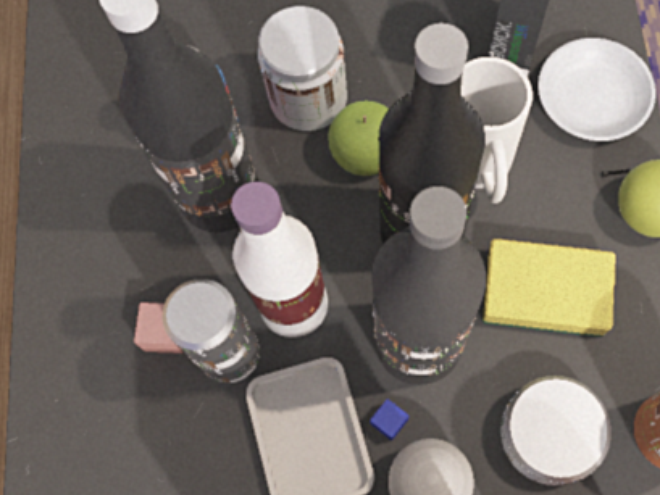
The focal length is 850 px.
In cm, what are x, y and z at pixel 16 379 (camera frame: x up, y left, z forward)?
(-11.4, 26.9, 75.2)

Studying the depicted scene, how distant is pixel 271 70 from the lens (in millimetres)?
731

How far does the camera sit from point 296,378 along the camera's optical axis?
733mm

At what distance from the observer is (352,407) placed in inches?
27.99

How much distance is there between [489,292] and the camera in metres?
0.720

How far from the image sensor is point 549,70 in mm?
803

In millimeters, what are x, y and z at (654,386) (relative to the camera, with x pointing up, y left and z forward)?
(-118, -277, 713)

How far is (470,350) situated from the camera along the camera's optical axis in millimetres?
734

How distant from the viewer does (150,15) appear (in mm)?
523

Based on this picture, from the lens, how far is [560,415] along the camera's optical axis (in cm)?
67.6

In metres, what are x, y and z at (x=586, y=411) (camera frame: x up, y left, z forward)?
(-0.133, -0.207, 0.676)

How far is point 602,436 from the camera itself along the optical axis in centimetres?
66.8
